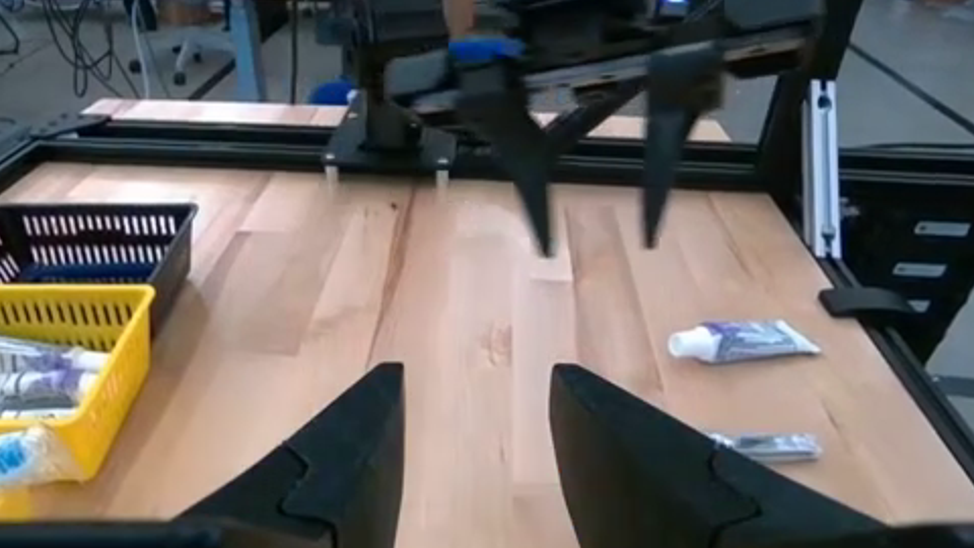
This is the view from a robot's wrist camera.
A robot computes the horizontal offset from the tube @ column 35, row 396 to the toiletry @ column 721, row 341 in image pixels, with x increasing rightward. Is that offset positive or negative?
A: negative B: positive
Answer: B
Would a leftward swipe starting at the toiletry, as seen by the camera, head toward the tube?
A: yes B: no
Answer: A
